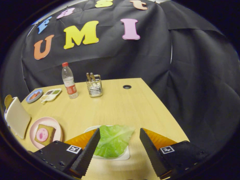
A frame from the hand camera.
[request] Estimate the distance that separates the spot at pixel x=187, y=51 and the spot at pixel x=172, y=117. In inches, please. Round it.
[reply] 24 in
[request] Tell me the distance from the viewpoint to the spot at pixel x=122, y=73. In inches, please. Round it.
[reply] 32 in
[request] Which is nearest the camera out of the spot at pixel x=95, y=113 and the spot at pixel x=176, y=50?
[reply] the spot at pixel x=95, y=113
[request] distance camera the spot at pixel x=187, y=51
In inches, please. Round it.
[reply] 17 in
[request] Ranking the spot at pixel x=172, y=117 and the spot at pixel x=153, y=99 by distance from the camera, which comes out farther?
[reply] the spot at pixel x=153, y=99
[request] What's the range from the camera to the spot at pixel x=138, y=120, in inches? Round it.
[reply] 11 in
